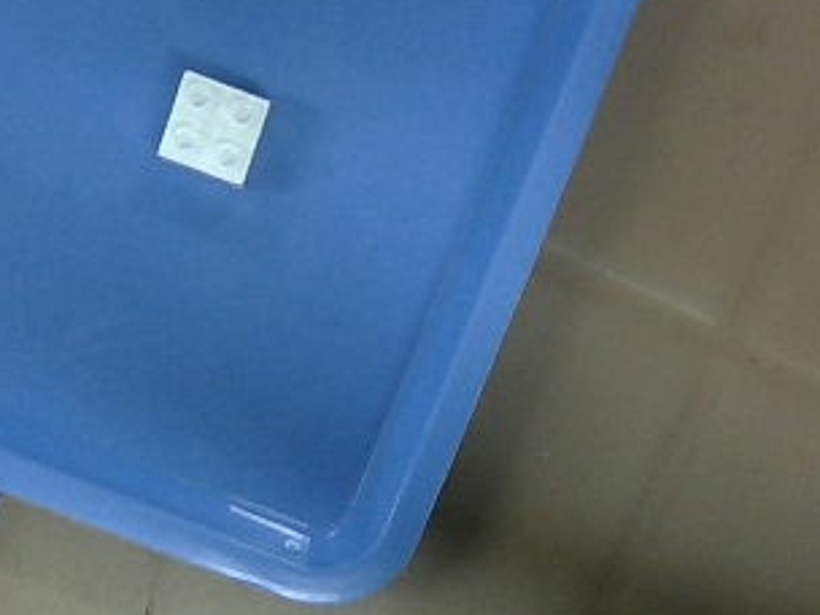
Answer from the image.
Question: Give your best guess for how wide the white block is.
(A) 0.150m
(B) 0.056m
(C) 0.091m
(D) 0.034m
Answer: D

